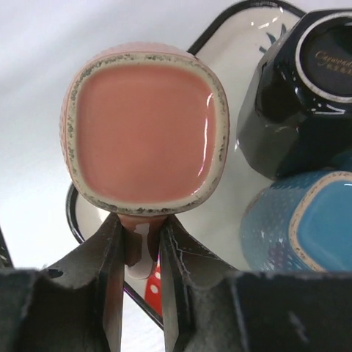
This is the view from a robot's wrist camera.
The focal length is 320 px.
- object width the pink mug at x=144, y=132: 0.054m.
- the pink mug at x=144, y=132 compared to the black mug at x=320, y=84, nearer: The pink mug.
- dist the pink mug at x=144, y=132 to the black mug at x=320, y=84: 0.102m.
